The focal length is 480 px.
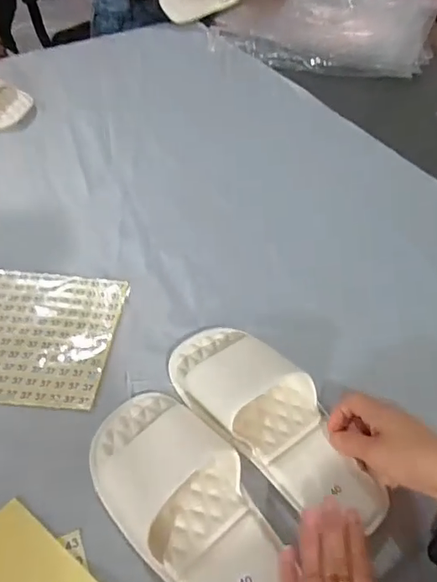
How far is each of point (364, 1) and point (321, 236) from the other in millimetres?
719

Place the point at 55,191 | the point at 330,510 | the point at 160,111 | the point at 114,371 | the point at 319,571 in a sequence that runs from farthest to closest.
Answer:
the point at 160,111 > the point at 55,191 > the point at 114,371 > the point at 330,510 > the point at 319,571

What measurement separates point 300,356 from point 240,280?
11.8cm

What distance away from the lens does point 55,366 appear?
49.4cm

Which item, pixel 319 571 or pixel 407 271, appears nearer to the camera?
pixel 319 571

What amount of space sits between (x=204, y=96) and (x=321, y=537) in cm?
72.6

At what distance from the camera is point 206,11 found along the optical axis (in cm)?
101.1

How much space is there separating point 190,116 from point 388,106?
0.52 m

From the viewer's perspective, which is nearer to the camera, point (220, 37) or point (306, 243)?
point (306, 243)

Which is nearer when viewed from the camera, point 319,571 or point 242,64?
point 319,571

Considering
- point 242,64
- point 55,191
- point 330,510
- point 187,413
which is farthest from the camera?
point 242,64

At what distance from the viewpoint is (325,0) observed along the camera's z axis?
1.04 metres

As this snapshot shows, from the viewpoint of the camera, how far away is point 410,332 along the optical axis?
0.53 metres

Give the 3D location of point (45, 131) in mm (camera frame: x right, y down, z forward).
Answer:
(-261, -243, 750)

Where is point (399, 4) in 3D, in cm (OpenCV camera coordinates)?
(36.9, -58.3, 95.7)

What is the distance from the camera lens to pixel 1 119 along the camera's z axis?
29.68 inches

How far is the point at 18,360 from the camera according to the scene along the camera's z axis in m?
0.50

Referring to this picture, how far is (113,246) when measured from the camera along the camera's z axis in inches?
23.54

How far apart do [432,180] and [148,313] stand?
0.47 meters

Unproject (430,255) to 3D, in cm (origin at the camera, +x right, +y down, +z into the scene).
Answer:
(25.7, -4.3, 56.6)

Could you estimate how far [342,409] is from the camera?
43.7cm

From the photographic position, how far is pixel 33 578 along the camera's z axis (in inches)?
14.96

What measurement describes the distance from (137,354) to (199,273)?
0.12 metres
